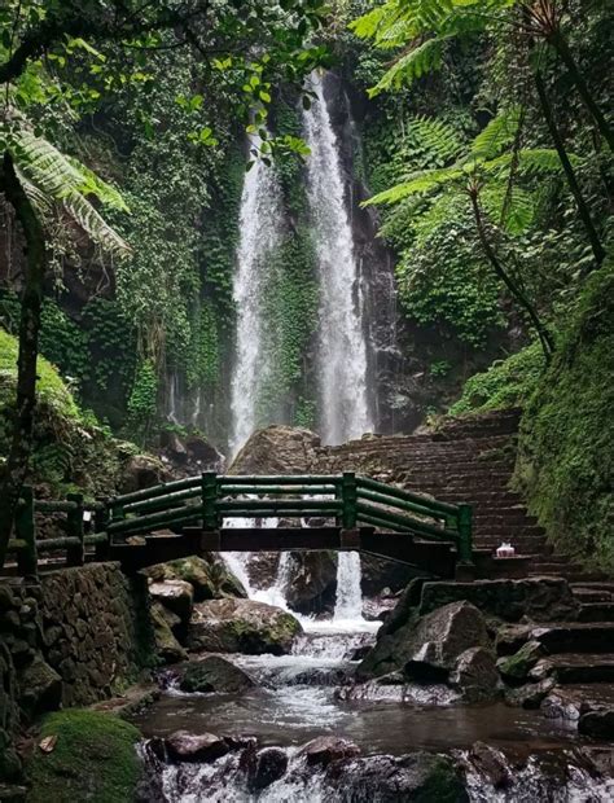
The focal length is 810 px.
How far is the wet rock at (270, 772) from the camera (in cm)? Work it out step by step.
Edges: (268, 748), (268, 787)
Real size ≈ 31.7 cm
Apparent size = 787 − 748 = 39 px
Distance = focal length × real size ÷ apparent size = 810 × 31.7 ÷ 39 = 658.4 cm
